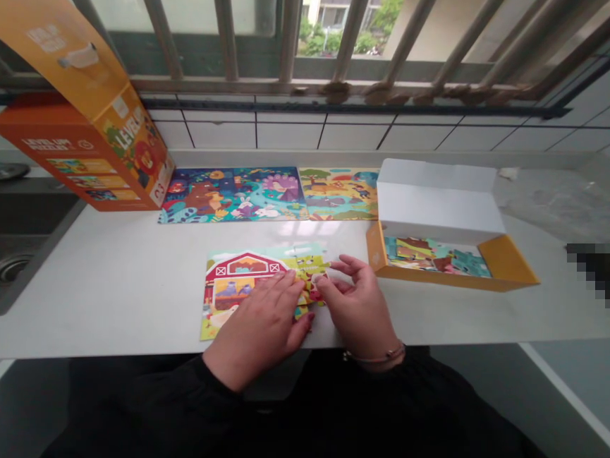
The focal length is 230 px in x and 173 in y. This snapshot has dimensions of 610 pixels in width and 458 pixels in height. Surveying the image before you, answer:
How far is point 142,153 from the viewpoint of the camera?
376 mm

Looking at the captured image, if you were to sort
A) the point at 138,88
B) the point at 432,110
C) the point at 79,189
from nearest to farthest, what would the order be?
the point at 79,189 < the point at 138,88 < the point at 432,110

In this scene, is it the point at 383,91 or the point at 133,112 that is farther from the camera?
the point at 383,91

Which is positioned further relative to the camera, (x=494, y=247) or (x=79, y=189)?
(x=494, y=247)

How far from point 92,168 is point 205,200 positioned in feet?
0.657

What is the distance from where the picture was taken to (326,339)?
1.070 feet

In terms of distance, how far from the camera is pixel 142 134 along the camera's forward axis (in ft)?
1.244

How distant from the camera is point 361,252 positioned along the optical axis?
1.459 feet

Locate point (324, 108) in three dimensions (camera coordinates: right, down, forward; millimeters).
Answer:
(37, -330, 482)

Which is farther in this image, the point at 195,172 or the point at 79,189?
the point at 195,172

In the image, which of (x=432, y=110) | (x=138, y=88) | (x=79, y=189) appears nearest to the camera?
(x=79, y=189)

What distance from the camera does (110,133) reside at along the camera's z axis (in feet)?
0.946

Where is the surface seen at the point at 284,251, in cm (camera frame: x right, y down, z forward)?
(-3.8, 5.6, 41.3)

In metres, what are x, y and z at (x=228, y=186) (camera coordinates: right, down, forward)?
(-0.182, -0.135, 0.518)

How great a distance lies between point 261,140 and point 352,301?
49.0cm

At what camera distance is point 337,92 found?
0.459 meters

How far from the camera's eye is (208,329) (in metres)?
0.302

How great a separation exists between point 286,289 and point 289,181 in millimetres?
360

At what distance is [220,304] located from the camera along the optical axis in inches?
12.94

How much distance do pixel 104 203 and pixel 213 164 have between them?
0.276 metres

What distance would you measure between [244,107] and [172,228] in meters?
0.355

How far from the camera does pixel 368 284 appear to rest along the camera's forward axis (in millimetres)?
313

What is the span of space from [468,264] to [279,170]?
0.478 meters
